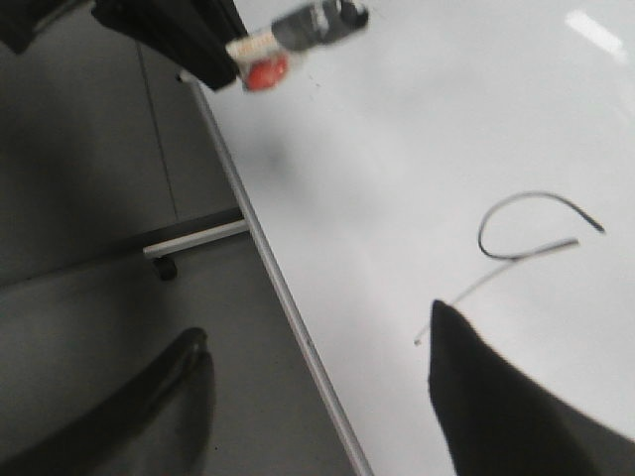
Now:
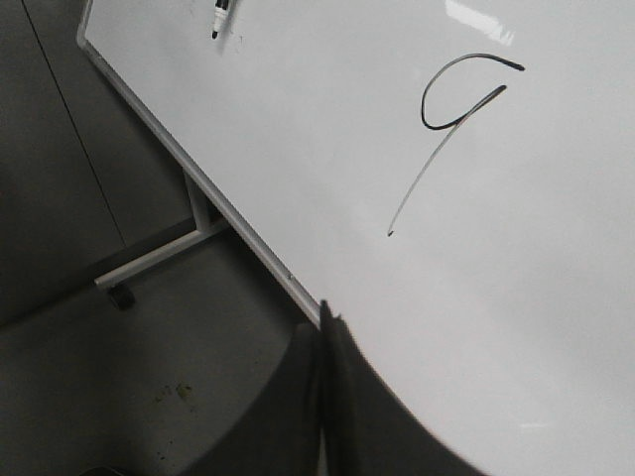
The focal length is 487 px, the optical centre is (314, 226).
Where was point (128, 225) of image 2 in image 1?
[183, 204]
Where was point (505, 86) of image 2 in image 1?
[577, 241]
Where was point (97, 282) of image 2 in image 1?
[145, 250]
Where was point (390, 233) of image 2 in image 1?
[416, 342]
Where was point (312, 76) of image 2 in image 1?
[376, 151]
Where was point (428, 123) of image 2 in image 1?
[484, 249]
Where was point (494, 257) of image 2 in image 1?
hidden
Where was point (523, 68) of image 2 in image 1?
[602, 230]
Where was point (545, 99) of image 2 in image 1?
[619, 275]
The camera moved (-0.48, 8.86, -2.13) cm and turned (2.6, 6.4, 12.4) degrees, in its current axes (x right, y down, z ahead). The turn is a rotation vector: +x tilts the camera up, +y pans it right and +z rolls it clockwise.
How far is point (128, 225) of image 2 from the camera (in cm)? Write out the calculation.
Same point in image 1: (183, 204)
Lens distortion: small
With the camera's turn undone = (183, 204) rotated by (-2.6, -6.4, -12.4) degrees = (124, 261)
Parallax in y = 261 − 225 = 36 px
Pixels from centre = 261 − 226 = 35 px
Depth = (focal length × move down − pixels from centre × move ahead) ÷ parallax = (487 × 8.86 − 35 × (-2.13)) ÷ 36 = (4314.82 − (-74.55)) ÷ 36 = 4389.37 ÷ 36 = 121.9 cm
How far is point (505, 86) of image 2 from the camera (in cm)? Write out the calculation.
Same point in image 1: (577, 241)
Lens distortion: small
With the camera's turn undone = (577, 241) rotated by (-2.6, -6.4, -12.4) degrees = (510, 213)
Parallax in y = 213 − 86 = 127 px
Pixels from centre = 213 − 226 = -13 px
Depth = (focal length × move down − pixels from centre × move ahead) ÷ parallax = (487 × 8.86 − (-13) × (-2.13)) ÷ 127 = (4314.82 − 27.69) ÷ 127 = 4287.13 ÷ 127 = 33.8 cm
